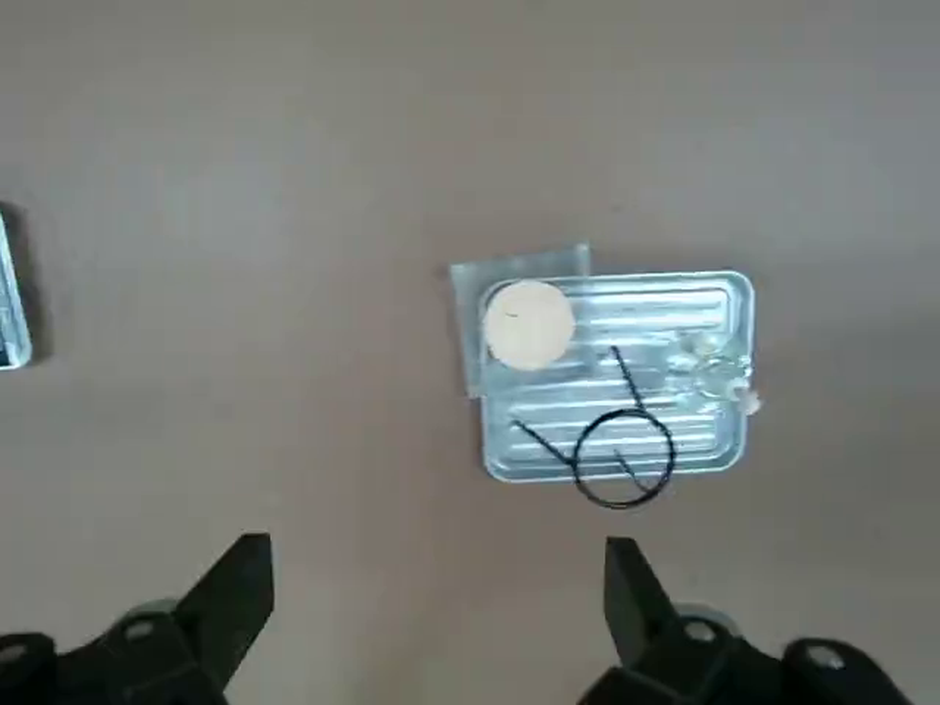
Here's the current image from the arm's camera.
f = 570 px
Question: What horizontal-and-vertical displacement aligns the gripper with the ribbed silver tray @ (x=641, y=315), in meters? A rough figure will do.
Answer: It needs 0.16 meters to the right and 0.04 meters up.

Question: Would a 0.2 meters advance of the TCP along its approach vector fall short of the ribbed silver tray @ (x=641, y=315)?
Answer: yes

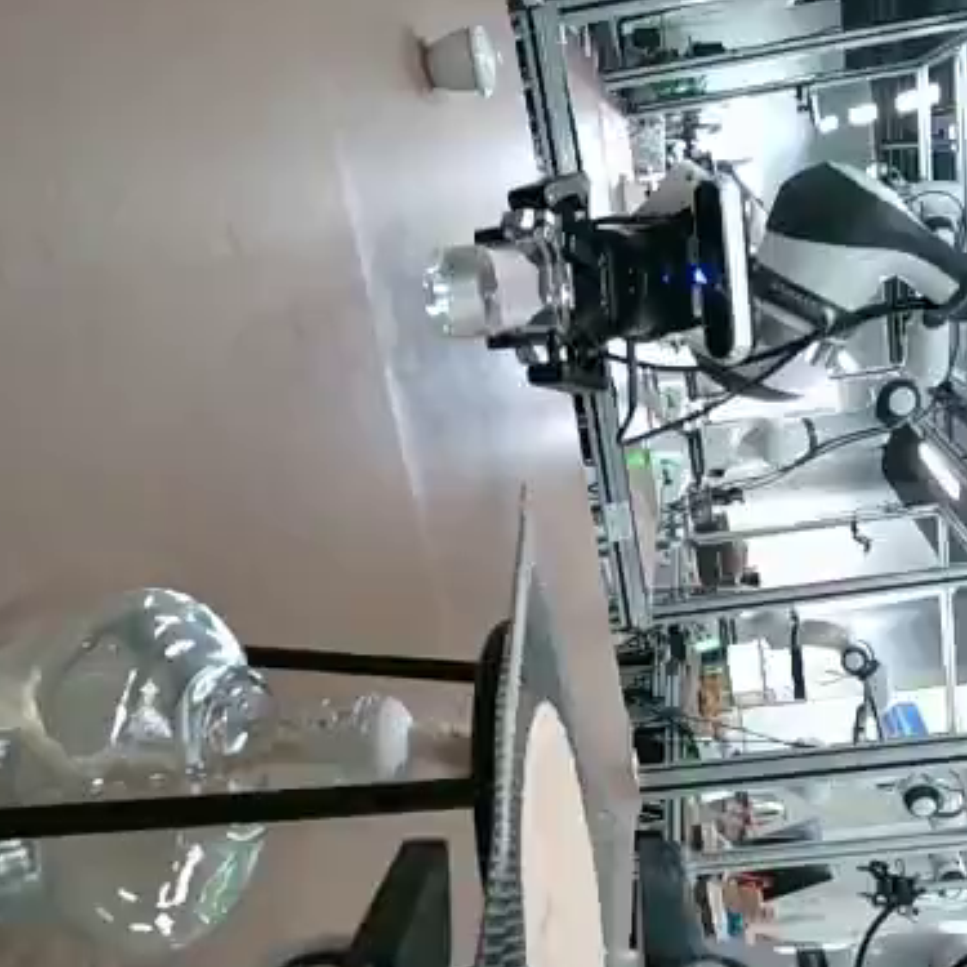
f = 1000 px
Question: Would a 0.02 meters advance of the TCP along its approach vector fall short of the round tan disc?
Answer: yes

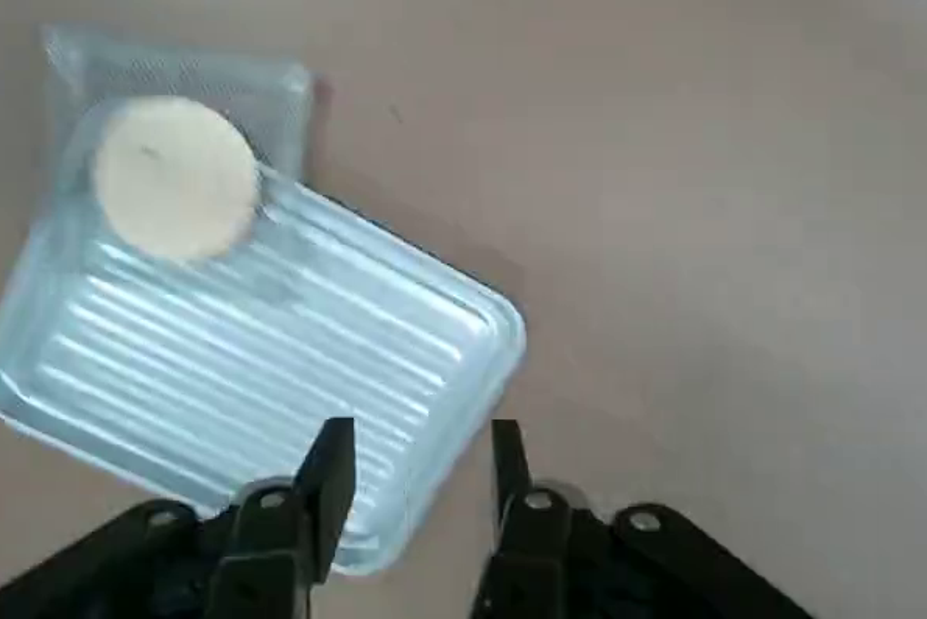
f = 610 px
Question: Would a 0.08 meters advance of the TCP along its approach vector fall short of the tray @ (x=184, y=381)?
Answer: yes

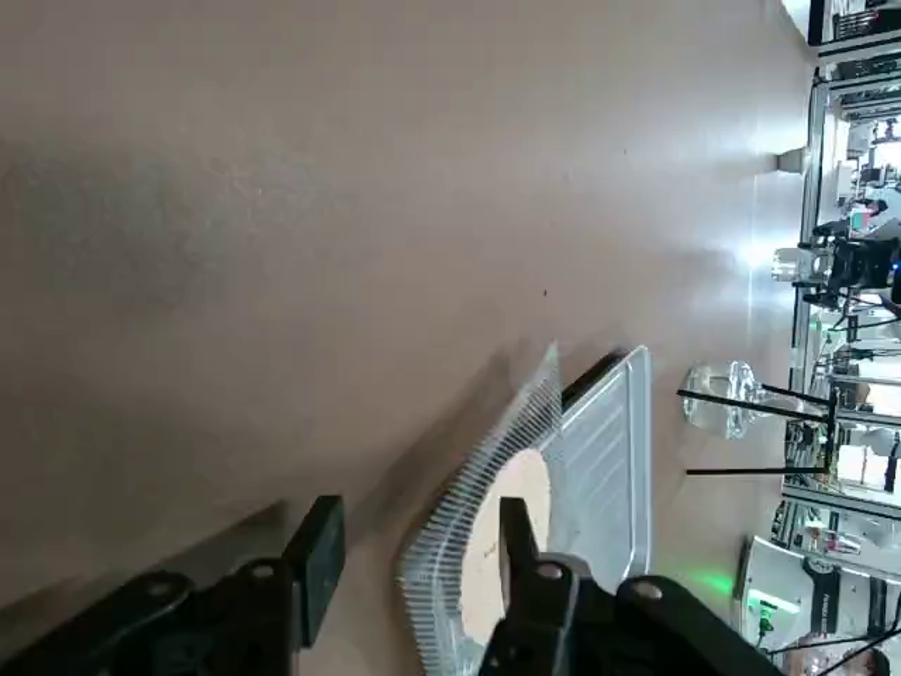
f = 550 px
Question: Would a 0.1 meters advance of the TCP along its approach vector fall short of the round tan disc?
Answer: no

